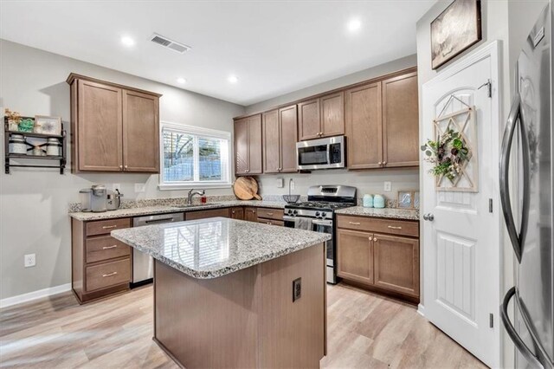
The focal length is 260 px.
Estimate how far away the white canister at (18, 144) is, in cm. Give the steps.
Opposite edges: (18, 134), (18, 154)
True size ≈ 20.7 cm
Size in the image = 154 − 134 = 20 px
Distance = focal length × true size / size in the image = 260 × 20.7 / 20 = 269.1 cm
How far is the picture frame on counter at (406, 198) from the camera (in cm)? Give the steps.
Opposite edges: (397, 199), (419, 199)
True size ≈ 26.1 cm
Size in the image = 419 − 397 = 22 px
Distance = focal length × true size / size in the image = 260 × 26.1 / 22 = 308.5 cm
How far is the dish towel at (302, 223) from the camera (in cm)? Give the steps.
Opposite edges: (294, 222), (312, 224)
True size ≈ 23.5 cm
Size in the image = √((312 − 294)² + (224 − 222)²) = 18 px
Distance = focal length × true size / size in the image = 260 × 23.5 / 18 = 339.4 cm
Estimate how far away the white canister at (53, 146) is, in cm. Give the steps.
Opposite edges: (53, 137), (53, 156)
True size ≈ 20.6 cm
Size in the image = 156 − 137 = 19 px
Distance = focal length × true size / size in the image = 260 × 20.6 / 19 = 281.9 cm
